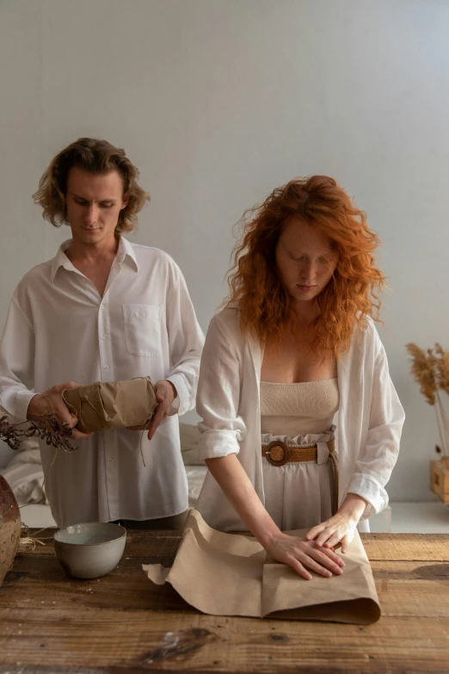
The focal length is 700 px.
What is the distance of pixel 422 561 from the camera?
5.08ft

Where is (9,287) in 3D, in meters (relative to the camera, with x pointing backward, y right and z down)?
(-4.58, -1.41, -0.33)

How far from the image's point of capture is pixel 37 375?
2.27m

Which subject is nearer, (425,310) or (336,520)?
(336,520)

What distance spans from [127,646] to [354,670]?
0.38m

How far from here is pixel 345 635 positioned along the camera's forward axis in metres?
1.20

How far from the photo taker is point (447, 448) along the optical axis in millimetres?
4547

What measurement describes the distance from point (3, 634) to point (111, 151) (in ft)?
4.97

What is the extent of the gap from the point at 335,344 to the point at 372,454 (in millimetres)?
294

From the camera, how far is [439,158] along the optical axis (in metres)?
4.50

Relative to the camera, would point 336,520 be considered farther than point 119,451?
No

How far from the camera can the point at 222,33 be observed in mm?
4402

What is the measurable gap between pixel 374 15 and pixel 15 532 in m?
4.08

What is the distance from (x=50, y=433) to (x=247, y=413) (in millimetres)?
541

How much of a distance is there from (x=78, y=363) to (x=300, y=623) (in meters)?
1.23

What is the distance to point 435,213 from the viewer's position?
178 inches

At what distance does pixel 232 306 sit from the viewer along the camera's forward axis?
1.90m

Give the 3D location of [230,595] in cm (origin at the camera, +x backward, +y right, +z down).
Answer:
(-135, 1, 50)

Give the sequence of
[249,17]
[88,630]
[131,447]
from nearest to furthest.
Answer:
1. [88,630]
2. [131,447]
3. [249,17]

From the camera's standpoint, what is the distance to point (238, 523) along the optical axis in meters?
1.78

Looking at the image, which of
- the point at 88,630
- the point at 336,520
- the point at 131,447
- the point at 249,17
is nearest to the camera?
the point at 88,630

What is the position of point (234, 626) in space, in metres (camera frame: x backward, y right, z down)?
(-1.24, 0.02, 0.52)

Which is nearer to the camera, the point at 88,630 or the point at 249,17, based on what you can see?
the point at 88,630
